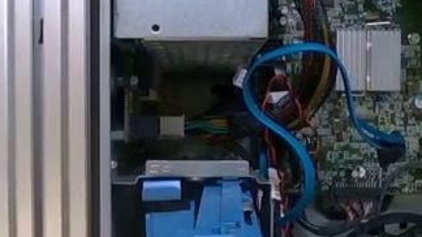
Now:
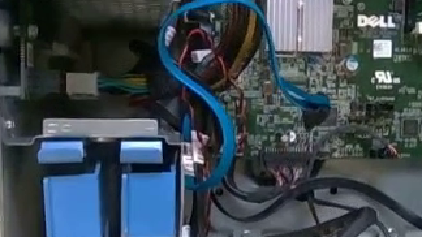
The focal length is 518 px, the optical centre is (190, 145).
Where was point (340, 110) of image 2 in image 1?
[409, 146]
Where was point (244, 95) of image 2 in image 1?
[317, 133]
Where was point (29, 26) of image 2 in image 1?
[131, 77]
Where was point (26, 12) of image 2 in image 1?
[128, 65]
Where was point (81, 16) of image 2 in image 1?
[168, 64]
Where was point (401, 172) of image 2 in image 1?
out of view
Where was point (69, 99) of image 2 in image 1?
[156, 140]
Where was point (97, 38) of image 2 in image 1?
[176, 81]
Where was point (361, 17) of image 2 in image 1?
out of view
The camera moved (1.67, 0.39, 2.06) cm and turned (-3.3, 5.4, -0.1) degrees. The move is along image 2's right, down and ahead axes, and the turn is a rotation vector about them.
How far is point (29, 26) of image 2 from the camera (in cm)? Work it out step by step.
Same point in image 1: (131, 77)
Lens distortion: small
With the camera's turn undone = (131, 77) rotated by (3.3, -5.4, 0.1) degrees = (80, 45)
Shift in x = 80 - 29 = 51 px
Pixels from centre = 80 - 190 = -110 px
Depth = (focal length * move right - pixels from centre * move ahead) / shift = (518 * 1.67 - (-110) * 2.06) / 51 = (865.06 - (-226.6)) / 51 = 1091.66 / 51 = 21.4 cm
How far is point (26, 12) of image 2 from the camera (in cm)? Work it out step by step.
Same point in image 1: (128, 65)
Lens distortion: small
With the camera's turn undone = (128, 65) rotated by (3.3, -5.4, 0.1) degrees = (77, 32)
Shift in x = 77 - 26 = 51 px
Pixels from centre = 77 - 190 = -113 px
Depth = (focal length * move right - pixels from centre * move ahead) / shift = (518 * 1.67 - (-113) * 2.06) / 51 = (865.06 - (-232.78)) / 51 = 1097.84 / 51 = 21.5 cm
